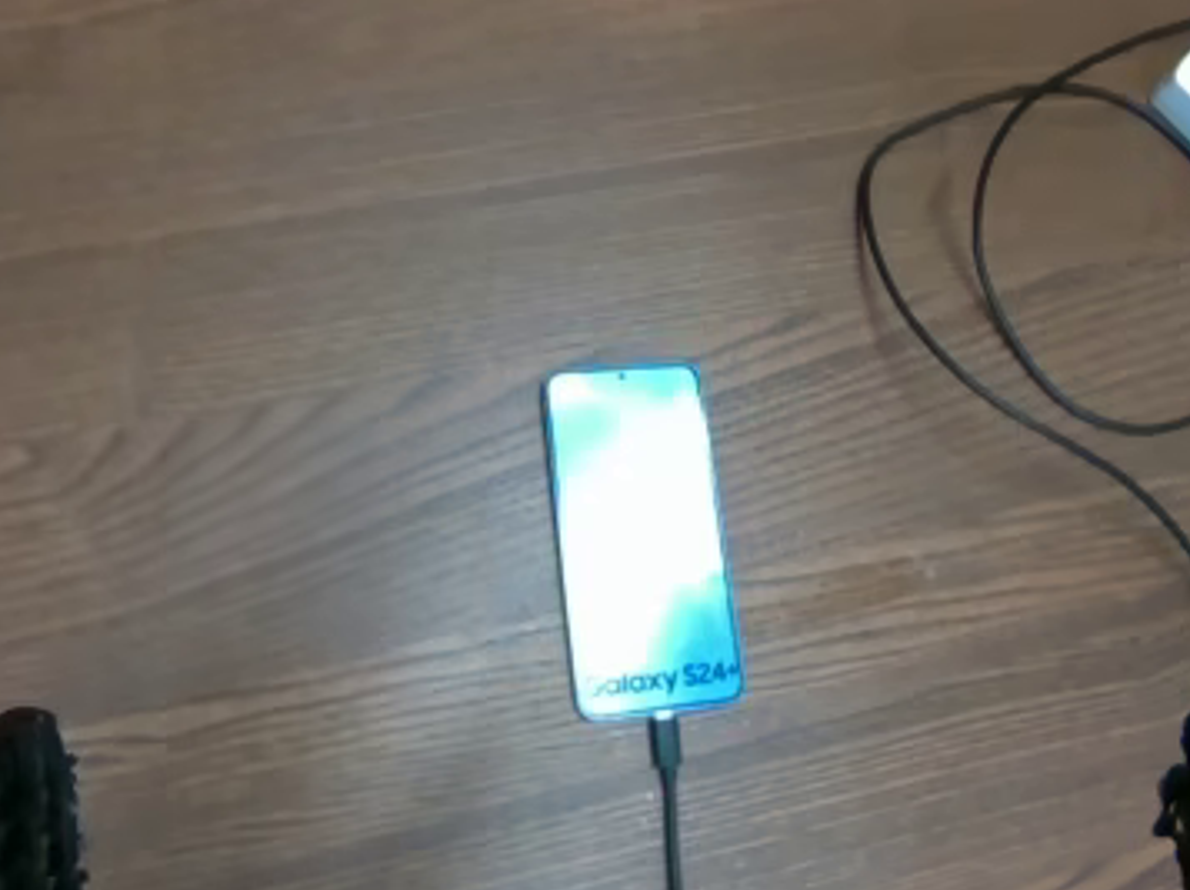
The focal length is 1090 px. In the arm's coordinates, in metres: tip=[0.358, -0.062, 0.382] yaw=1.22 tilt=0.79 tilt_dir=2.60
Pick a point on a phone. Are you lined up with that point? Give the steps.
Phone: pixel (635, 488)
Spot straight below the gripper: (419, 748)
Offset right in the image ≈ 0.091 m
Offset up in the image ≈ 0.114 m
Image right, in the arm's axes = (cos(yaw), sin(yaw)) = (cos(1.22), sin(1.22)) = (0.344, 0.939)
Image up, in the arm's axes = (-sin(yaw), cos(yaw)) = (-0.939, 0.344)
Move = offset right × image right + offset up × image up = 0.091 × (0.344, 0.939) + 0.114 × (-0.939, 0.344) = (-0.076, 0.125) m
New position = tip + move = (0.358, -0.062) + (-0.076, 0.125) = (0.282, 0.063) m
Length of the move = √((-0.076)² + 0.125²) = 0.146 m
Lined up (within 0.02 m)? 0.146 ≥ 0.02, so no
